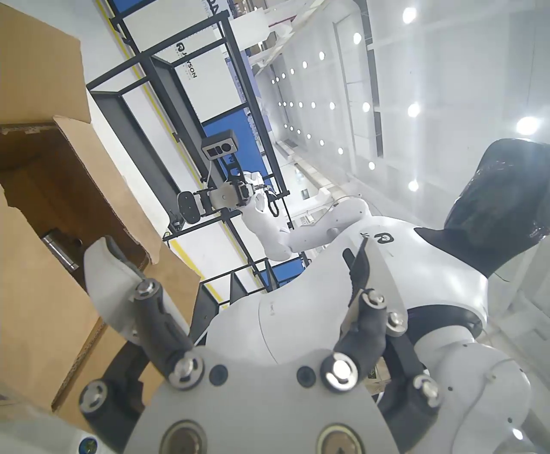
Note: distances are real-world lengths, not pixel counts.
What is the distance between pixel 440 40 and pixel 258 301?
207.45 inches

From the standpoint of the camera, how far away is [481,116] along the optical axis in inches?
128.96

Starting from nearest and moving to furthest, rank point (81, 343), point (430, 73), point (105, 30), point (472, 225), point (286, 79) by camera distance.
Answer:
point (81, 343), point (472, 225), point (105, 30), point (430, 73), point (286, 79)

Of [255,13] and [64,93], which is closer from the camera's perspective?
[64,93]

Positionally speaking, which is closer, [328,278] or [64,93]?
[64,93]

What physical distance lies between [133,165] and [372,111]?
5.68 m

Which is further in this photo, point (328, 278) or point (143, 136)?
point (143, 136)

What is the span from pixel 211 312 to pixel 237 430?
6.748 ft

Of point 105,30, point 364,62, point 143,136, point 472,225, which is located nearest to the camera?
point 472,225

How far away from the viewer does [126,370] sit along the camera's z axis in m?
0.07

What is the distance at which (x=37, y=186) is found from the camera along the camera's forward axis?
0.32 m

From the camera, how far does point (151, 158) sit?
4.069ft

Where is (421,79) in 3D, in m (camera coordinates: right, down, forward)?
(3.010, -2.859, 3.631)

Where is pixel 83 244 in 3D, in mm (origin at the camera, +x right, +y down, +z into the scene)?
(-337, 26, 371)

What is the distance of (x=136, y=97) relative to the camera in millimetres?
2240

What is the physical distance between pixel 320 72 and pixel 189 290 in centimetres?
645.0

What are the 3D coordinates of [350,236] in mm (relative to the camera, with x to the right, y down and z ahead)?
(199, 13, 466)

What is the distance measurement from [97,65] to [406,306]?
2.67 m

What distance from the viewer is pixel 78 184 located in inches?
13.21

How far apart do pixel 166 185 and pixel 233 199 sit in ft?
3.53

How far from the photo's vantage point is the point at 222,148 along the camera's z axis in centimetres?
38.8

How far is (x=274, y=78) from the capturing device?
5.50 m

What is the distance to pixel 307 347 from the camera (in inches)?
17.27
